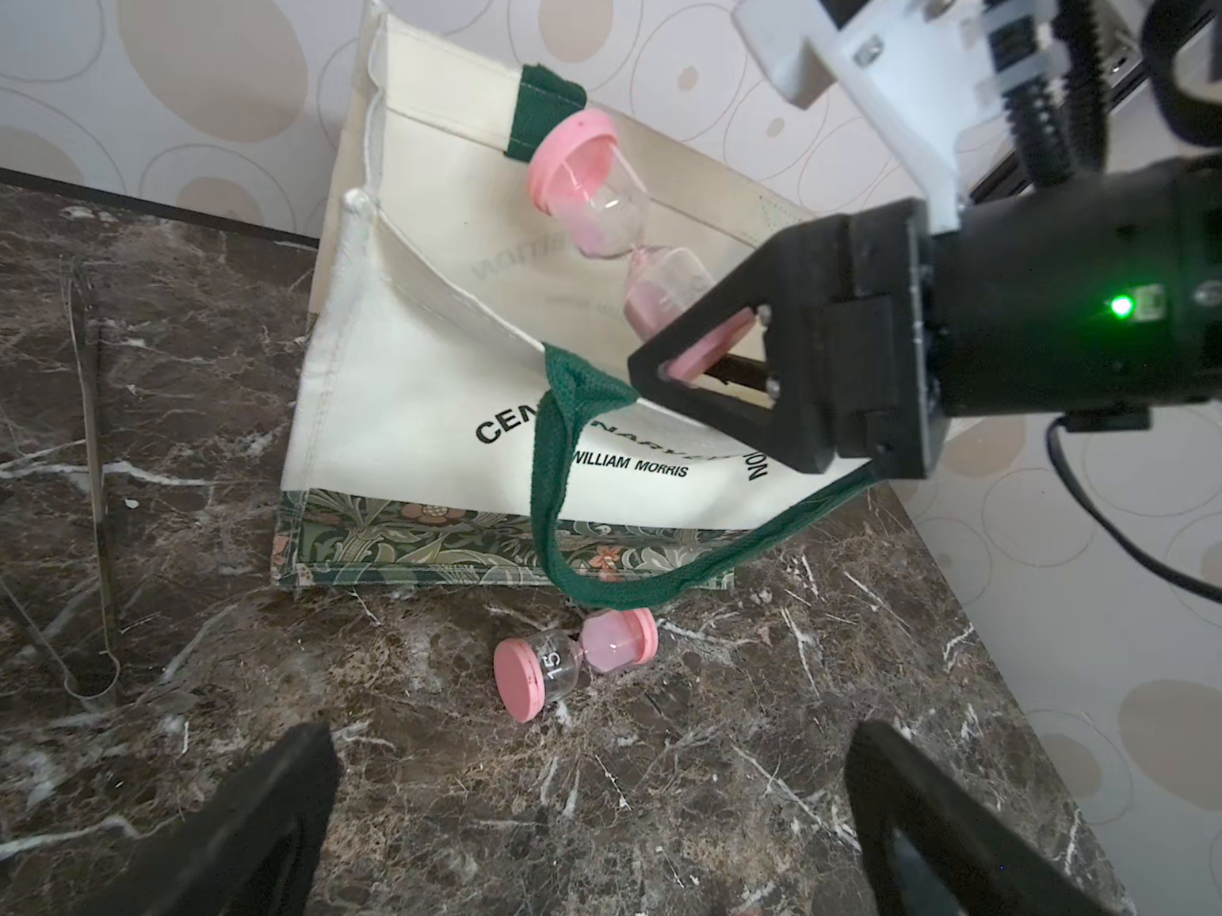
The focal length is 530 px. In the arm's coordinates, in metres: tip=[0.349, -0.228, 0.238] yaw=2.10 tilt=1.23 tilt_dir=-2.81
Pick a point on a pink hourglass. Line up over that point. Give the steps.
Pink hourglass: at (610, 216)
Spot straight below the gripper: (363, 867)
Gap right in the image ≈ 0.013 m
Gap up in the image ≈ 0.201 m
Image right, in the arm's axes = (cos(yaw), sin(yaw)) = (cos(2.10), sin(2.10)) = (-0.505, 0.863)
Image up, in the arm's axes = (-sin(yaw), cos(yaw)) = (-0.863, -0.505)
Move = gap right × image right + gap up × image up = 0.013 × (-0.505, 0.863) + 0.201 × (-0.863, -0.505) = (-0.180, -0.090) m
Target = tip + move = (0.349, -0.228) + (-0.180, -0.090) = (0.169, -0.318) m
Length of the move = √((-0.180)² + (-0.090)²) = 0.201 m
Lined up already (within 0.02 m)? 0.201 ≥ 0.02, so no
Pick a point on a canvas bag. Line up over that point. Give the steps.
Canvas bag: at (412, 387)
Spot straight below the gripper: (363, 867)
Gap right in the image ≈ -0.043 m (measured parallel to the ground, though from here the point appears right of the landing spot)
Gap up in the image ≈ 0.132 m
Image right, in the arm's axes = (cos(yaw), sin(yaw)) = (cos(2.10), sin(2.10)) = (-0.505, 0.863)
Image up, in the arm's axes = (-sin(yaw), cos(yaw)) = (-0.863, -0.505)
Move = gap right × image right + gap up × image up = -0.043 × (-0.505, 0.863) + 0.132 × (-0.863, -0.505) = (-0.092, -0.104) m
Target = tip + move = (0.349, -0.228) + (-0.092, -0.104) = (0.257, -0.332) m
Length of the move = √((-0.092)² + (-0.104)²) = 0.139 m
Lined up already (within 0.02 m)? 0.139 ≥ 0.02, so no
